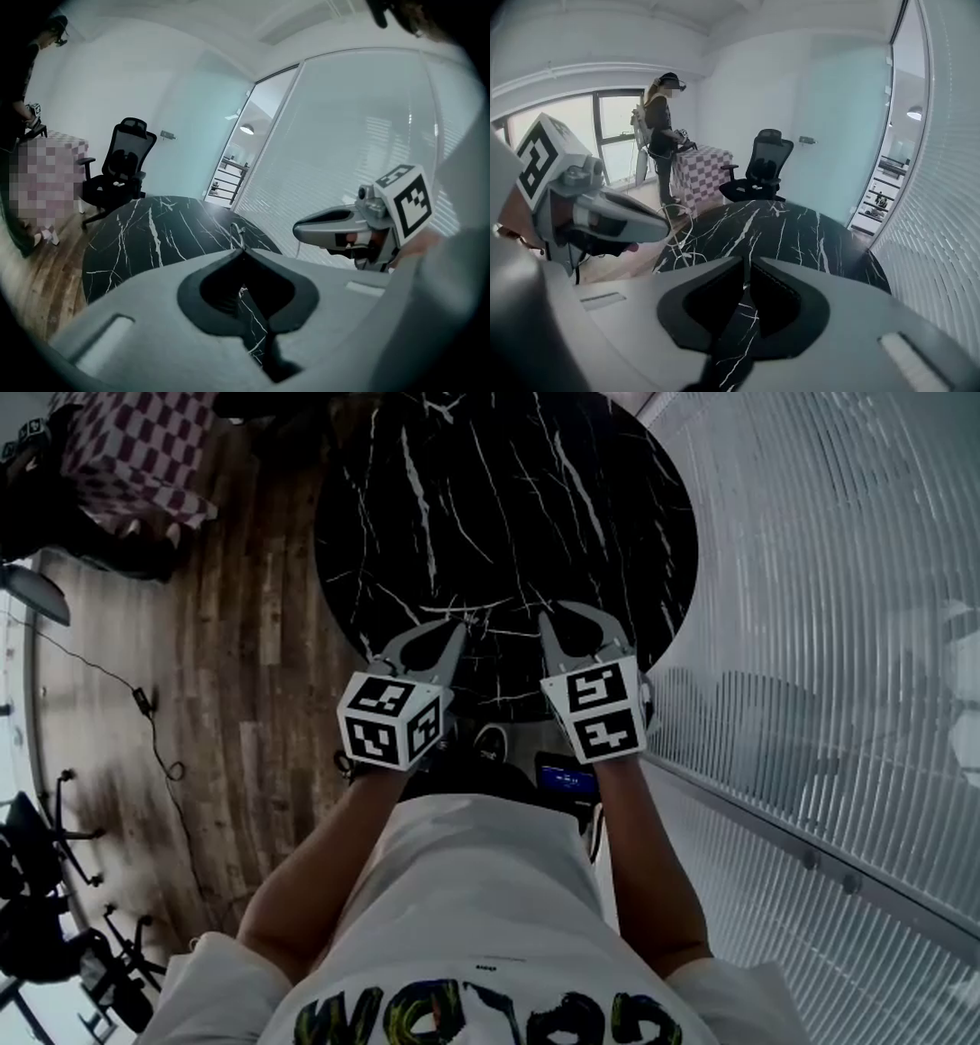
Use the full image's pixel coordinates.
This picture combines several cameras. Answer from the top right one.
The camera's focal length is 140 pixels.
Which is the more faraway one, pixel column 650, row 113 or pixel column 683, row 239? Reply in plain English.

Pixel column 650, row 113.

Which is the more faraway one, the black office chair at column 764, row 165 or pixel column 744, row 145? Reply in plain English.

Pixel column 744, row 145.

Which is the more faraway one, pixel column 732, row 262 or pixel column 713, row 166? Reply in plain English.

Pixel column 713, row 166.

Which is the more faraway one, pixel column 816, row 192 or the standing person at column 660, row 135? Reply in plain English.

Pixel column 816, row 192.

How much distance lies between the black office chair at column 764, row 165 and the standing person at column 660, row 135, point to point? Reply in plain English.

Around 124 centimeters, point to point.

